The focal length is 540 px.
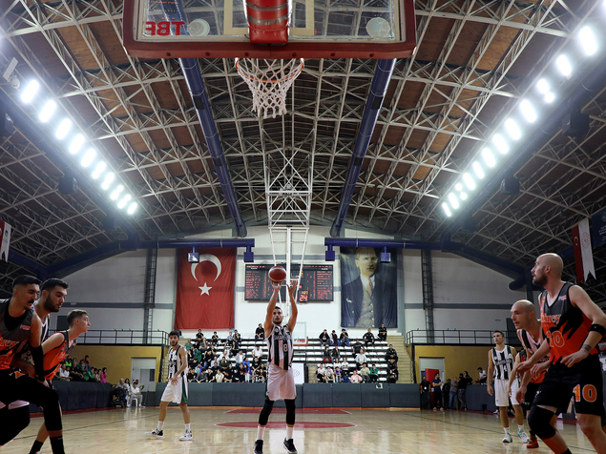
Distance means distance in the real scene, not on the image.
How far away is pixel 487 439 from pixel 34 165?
19072mm

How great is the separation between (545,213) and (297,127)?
474 inches

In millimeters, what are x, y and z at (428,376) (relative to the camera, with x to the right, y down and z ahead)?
(6741, 8018, 29548)

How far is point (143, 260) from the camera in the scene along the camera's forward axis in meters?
31.9

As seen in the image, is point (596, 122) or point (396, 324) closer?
point (596, 122)

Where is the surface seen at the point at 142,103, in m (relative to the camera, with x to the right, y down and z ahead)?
(-5.87, -4.52, 19.71)

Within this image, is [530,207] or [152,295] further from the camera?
[152,295]

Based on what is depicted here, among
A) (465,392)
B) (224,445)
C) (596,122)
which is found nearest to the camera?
(224,445)

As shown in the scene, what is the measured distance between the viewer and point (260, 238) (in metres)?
32.0

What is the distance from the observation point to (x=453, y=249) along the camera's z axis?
3009cm

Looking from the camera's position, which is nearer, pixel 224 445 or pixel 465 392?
pixel 224 445

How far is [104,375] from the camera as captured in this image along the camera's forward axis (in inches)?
1009

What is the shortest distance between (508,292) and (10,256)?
88.2 ft

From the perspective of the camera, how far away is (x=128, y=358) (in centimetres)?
2851

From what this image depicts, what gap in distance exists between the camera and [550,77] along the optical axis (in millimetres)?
15781

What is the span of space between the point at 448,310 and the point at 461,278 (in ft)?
6.73

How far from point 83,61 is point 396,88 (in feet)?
33.8

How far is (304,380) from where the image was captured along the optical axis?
25.9 m

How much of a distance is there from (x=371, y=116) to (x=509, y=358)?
9618mm

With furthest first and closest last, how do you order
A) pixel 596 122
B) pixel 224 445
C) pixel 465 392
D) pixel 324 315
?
pixel 324 315
pixel 465 392
pixel 596 122
pixel 224 445

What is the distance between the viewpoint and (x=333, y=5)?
674 centimetres

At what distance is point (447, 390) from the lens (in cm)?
2682

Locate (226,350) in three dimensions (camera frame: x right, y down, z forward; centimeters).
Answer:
(-387, 625, 2739)
